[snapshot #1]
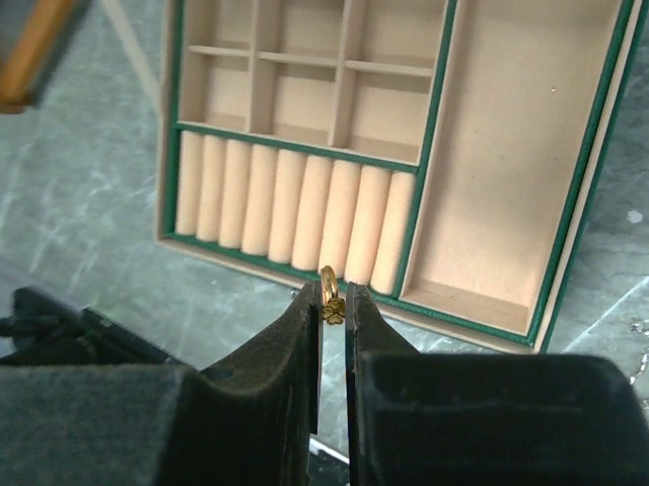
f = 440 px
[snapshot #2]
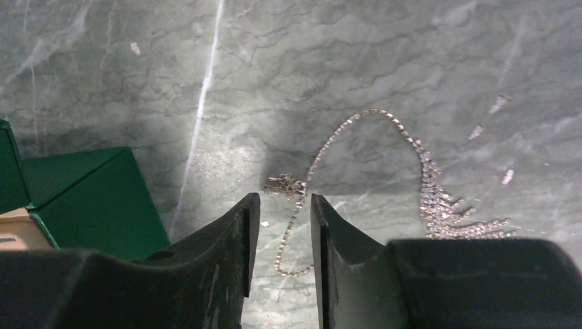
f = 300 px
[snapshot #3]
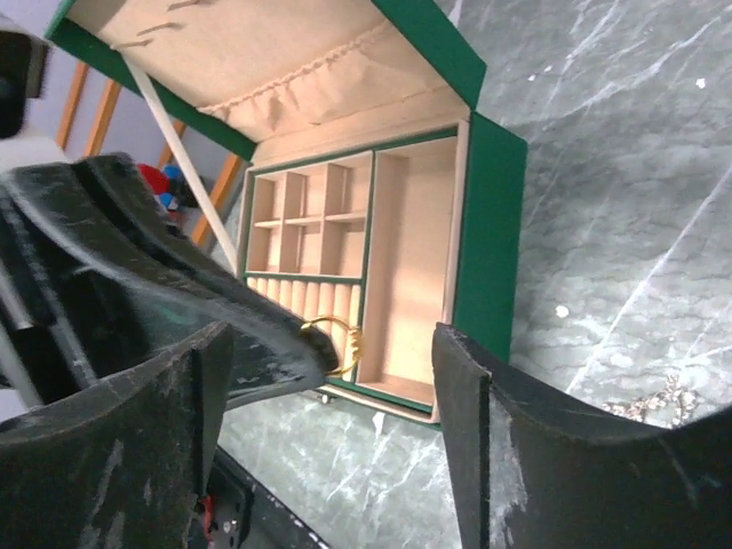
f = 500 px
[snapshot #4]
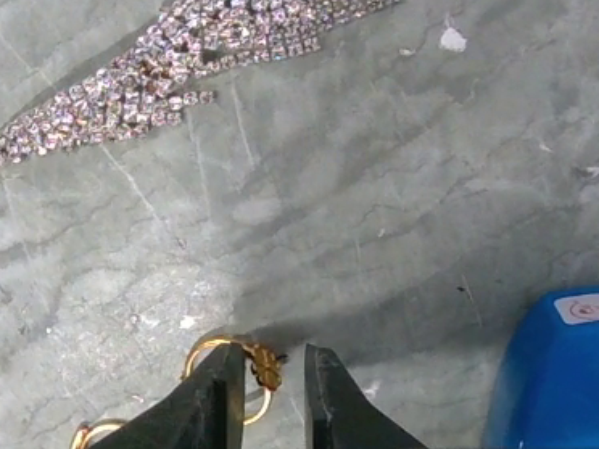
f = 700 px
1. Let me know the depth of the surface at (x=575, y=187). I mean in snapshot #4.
134 mm.
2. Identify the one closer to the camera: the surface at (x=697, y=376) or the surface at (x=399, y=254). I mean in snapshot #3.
The surface at (x=697, y=376).
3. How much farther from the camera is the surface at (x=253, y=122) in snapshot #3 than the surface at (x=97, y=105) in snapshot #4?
245 mm.
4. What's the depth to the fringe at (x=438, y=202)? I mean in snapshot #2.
157 mm.
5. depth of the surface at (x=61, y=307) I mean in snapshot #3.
164 mm.
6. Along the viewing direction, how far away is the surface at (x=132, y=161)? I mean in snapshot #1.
358 mm.
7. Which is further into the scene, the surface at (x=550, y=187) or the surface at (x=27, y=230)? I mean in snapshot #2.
The surface at (x=550, y=187).
